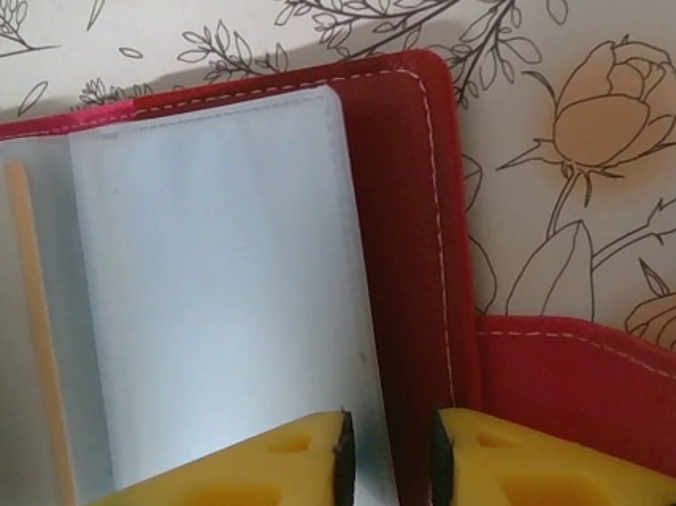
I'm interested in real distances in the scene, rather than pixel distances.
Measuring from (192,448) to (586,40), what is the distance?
9.4 cm

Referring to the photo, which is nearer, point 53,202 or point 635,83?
point 635,83

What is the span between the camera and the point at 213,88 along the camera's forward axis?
11.1cm

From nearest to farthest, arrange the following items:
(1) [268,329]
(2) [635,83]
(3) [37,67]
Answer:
(2) [635,83], (1) [268,329], (3) [37,67]

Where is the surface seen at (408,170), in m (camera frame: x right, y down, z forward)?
(0.011, -0.013, 0.094)

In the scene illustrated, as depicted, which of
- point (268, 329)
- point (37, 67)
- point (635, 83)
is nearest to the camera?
point (635, 83)

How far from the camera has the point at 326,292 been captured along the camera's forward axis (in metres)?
0.098

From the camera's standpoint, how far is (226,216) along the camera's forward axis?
0.337 ft

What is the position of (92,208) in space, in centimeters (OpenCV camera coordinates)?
(-4.5, -0.8, 11.6)

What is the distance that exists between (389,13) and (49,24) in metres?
0.075

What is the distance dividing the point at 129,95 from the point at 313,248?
0.173 feet

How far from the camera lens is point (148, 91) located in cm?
11.9

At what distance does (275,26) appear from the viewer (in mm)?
105

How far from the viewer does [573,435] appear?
3.49 inches

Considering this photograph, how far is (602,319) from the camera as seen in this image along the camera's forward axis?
8.9 centimetres

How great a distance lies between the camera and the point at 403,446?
10.2cm

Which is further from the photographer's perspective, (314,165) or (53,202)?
(53,202)

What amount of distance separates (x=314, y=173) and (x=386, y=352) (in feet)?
0.100

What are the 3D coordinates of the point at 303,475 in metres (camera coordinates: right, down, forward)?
(-0.004, 0.025, 0.073)

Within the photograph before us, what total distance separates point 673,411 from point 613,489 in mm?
20

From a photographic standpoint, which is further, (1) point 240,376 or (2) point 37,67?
(2) point 37,67

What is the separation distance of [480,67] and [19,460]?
0.380ft

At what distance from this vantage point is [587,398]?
87mm
